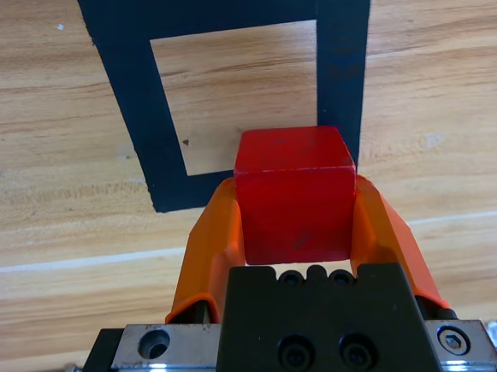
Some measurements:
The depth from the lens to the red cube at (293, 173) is 0.108 m.
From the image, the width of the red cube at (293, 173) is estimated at 0.039 m.
